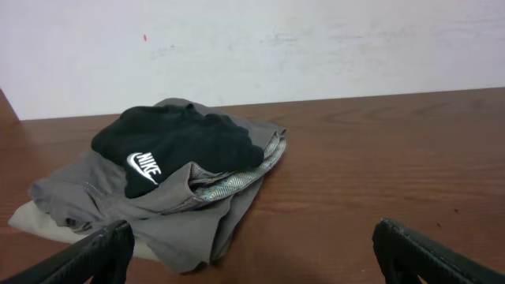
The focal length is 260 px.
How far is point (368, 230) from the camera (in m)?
0.293
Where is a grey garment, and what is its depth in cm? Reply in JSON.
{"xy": [186, 233], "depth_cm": 22.3}
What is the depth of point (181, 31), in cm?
54.0
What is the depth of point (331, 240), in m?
0.286
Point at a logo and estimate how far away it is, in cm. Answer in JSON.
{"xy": [147, 169], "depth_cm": 25.7}
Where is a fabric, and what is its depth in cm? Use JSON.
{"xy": [160, 137], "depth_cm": 29.6}
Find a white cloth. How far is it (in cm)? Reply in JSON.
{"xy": [30, 220], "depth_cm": 30.2}
